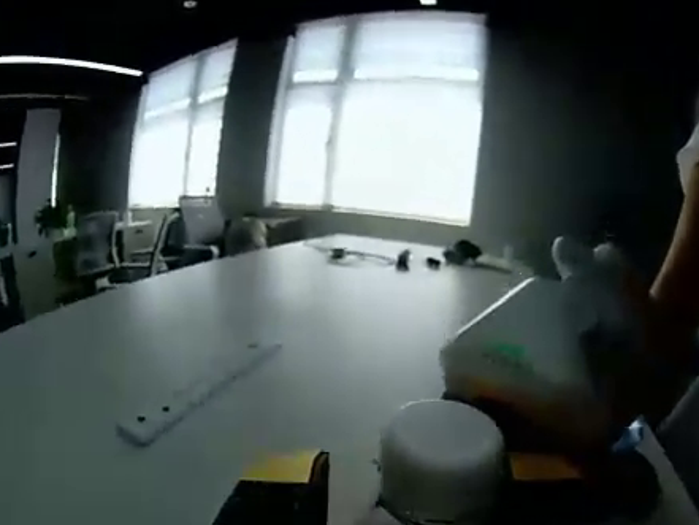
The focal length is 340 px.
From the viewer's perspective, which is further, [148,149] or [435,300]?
[148,149]

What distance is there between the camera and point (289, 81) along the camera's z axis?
279.5 cm

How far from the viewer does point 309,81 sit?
8.897 feet

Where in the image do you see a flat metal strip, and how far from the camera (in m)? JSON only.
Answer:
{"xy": [198, 390], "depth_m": 0.373}

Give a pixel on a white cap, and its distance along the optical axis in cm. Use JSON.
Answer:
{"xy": [443, 462], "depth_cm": 6.3}

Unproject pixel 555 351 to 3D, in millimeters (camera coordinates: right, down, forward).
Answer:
(69, 29, 95)

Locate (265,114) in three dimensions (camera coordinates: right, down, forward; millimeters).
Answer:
(-821, -1392, 2893)

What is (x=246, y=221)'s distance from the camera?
232.4 cm

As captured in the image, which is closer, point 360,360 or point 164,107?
point 360,360

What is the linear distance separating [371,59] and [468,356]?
2.930 metres

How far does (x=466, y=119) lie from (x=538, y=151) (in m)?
0.579

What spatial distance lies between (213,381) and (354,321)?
1.068 ft

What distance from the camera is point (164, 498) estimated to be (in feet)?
0.659

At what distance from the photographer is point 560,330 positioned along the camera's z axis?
0.098m

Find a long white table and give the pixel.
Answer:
[68, 427]

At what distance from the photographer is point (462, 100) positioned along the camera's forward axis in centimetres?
223.2

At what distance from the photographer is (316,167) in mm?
2792

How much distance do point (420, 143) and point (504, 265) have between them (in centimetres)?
131.2

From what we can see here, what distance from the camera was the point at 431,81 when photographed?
230.0cm

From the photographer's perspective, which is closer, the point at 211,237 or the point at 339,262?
the point at 339,262
